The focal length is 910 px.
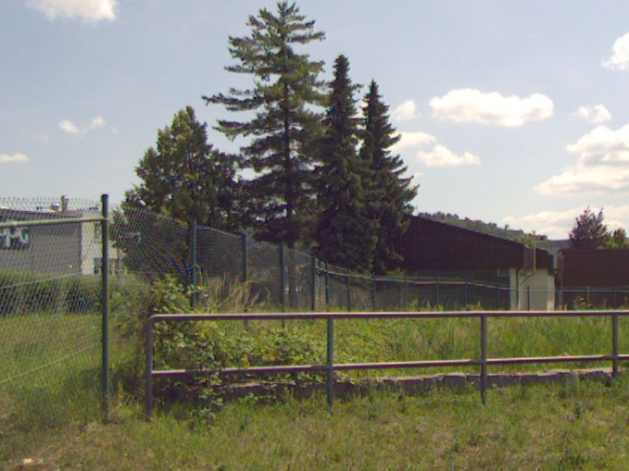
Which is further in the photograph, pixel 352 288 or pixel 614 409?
pixel 352 288

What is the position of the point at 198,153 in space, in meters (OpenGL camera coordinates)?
(-6.88, 4.64, -53.81)

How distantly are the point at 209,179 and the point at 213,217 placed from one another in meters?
2.38

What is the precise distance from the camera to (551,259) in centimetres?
5358

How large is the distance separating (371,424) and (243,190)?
4622 centimetres

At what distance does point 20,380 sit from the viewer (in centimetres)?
916

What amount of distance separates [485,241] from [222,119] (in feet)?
57.0

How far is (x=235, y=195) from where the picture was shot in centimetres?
5424

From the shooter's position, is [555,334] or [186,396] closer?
[186,396]

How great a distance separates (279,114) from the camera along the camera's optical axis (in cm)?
5550

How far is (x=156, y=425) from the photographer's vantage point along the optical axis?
770 cm

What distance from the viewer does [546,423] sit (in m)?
8.90

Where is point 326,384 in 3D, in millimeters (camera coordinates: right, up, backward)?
(116, -1498, -9493)

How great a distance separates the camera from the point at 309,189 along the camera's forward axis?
5015 cm

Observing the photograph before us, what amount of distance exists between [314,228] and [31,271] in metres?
18.7

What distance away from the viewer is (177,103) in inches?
2143

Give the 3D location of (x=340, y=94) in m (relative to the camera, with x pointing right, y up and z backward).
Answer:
(1.39, 7.49, -50.96)

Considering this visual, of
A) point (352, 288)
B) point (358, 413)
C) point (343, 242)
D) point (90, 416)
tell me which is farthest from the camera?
point (352, 288)

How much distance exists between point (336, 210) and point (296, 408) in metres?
40.3

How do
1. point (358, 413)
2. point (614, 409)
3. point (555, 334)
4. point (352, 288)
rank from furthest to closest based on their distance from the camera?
point (352, 288)
point (555, 334)
point (614, 409)
point (358, 413)

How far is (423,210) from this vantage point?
5305 centimetres

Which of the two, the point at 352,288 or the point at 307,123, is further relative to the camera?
the point at 352,288

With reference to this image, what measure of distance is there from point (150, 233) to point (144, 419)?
45308 millimetres
